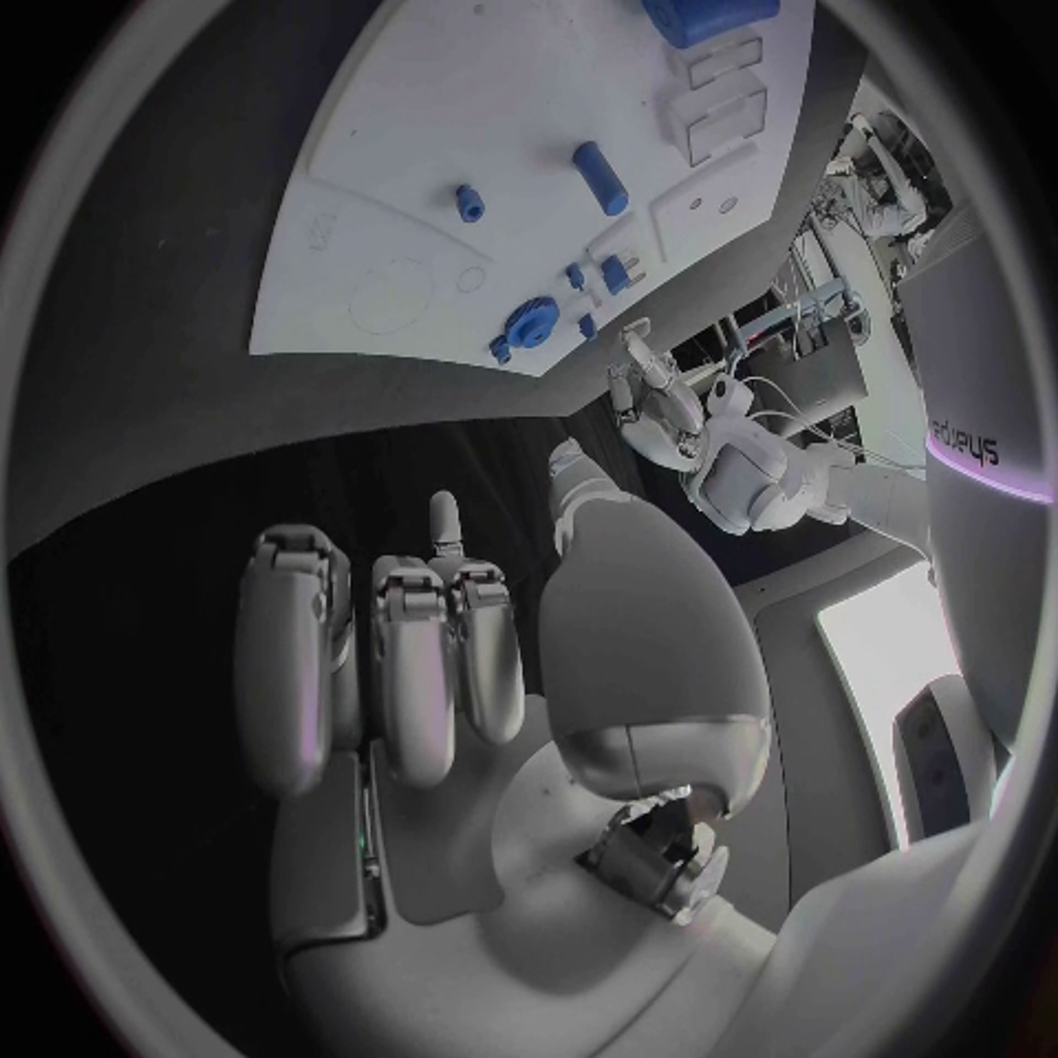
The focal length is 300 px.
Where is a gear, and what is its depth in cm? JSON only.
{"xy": [527, 325], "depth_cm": 27.2}
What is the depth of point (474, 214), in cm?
11.8
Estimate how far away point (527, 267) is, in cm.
20.9
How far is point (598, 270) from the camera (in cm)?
24.8
